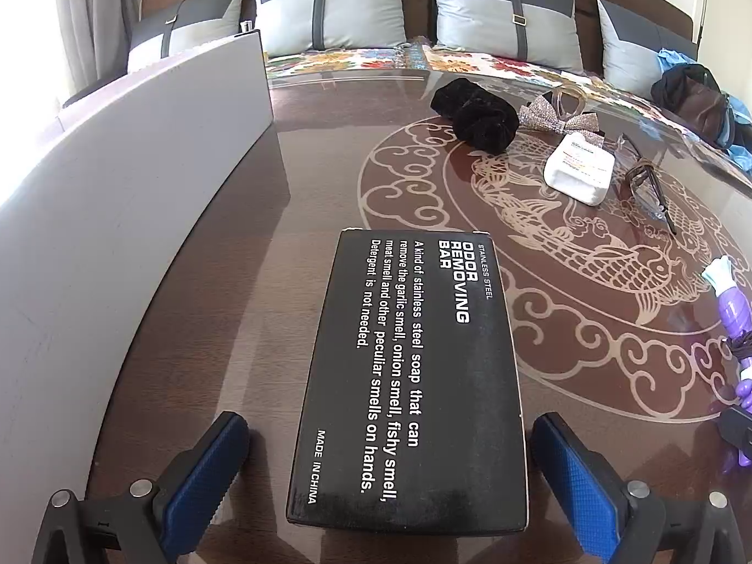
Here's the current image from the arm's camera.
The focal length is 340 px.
In this picture, how far from the camera is the black box?
roughly 7.9 cm
What's the actual width across the black box?
roughly 5.6 cm
How much is the distance from the black velvet scrunchie at (485, 120) to the black box at (412, 428)?
roughly 22.9 cm
What distance separates the black velvet scrunchie at (485, 120) from the camera?
roughly 21.2 cm
